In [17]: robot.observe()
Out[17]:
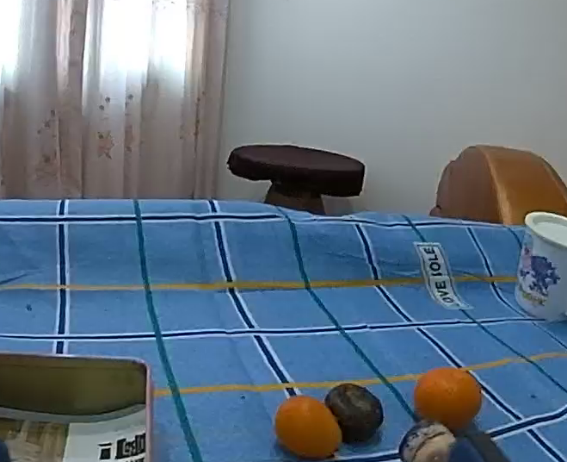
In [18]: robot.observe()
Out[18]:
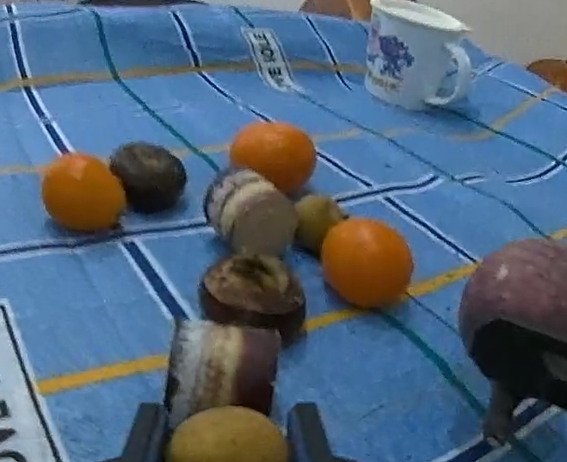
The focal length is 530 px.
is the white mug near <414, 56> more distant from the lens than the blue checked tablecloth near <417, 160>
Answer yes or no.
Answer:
Yes.
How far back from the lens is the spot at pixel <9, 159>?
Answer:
273 mm.
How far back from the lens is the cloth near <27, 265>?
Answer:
198 mm.
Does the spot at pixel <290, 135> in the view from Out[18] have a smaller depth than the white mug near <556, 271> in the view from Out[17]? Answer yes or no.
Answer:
Yes.
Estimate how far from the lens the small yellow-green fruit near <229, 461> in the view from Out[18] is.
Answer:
97 mm.
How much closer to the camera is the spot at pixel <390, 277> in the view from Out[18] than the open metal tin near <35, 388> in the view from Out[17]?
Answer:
67 mm.
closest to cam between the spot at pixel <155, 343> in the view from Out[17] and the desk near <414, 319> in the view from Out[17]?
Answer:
The spot at pixel <155, 343> in the view from Out[17].
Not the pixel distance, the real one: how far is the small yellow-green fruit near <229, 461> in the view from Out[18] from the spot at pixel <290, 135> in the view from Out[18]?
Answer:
209 mm.
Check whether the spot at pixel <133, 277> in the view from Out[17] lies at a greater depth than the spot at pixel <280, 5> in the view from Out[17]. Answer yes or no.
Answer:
No.
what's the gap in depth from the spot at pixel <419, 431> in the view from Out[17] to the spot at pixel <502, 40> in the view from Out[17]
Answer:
2076 mm.
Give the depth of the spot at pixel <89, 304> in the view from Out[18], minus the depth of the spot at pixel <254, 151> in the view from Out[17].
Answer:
-2206 mm.
